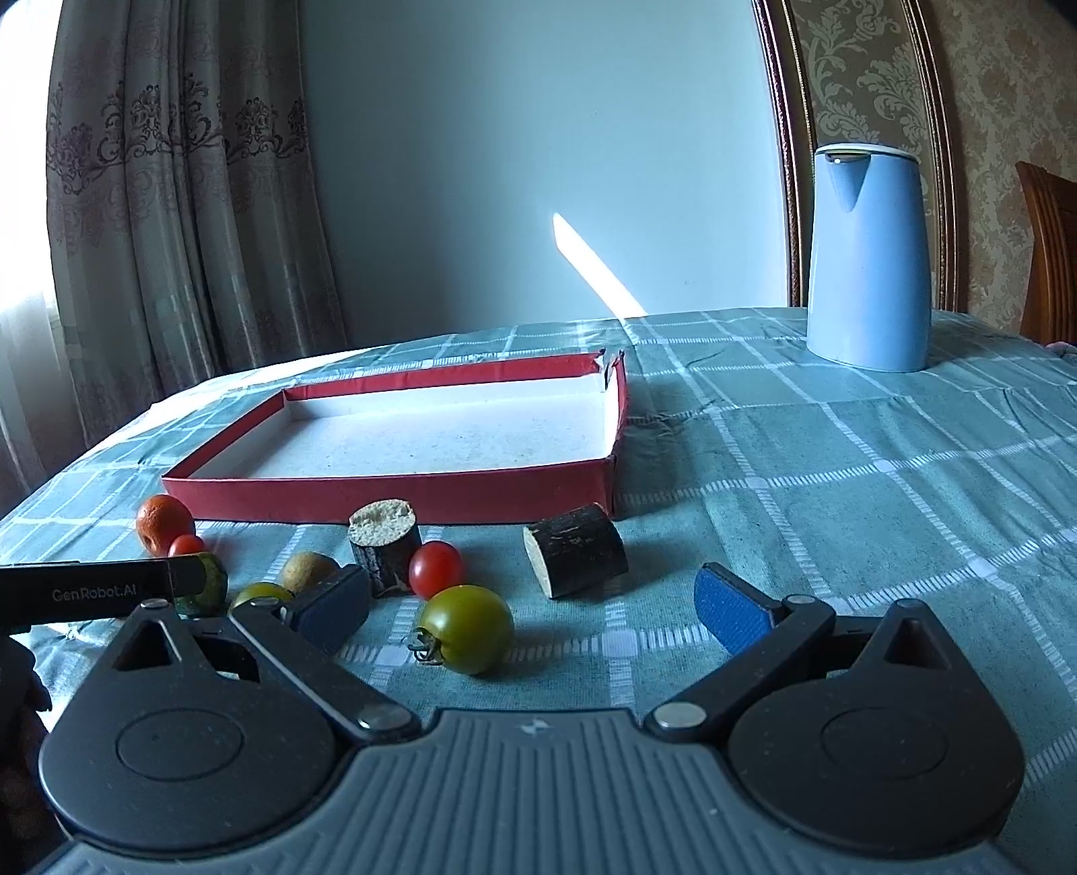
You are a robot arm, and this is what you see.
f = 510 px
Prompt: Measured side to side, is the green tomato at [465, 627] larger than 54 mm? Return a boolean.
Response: false

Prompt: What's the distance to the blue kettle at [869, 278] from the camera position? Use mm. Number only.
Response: 388

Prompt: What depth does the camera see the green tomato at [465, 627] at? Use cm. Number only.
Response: 16

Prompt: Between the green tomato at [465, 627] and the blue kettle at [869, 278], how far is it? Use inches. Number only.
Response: 19

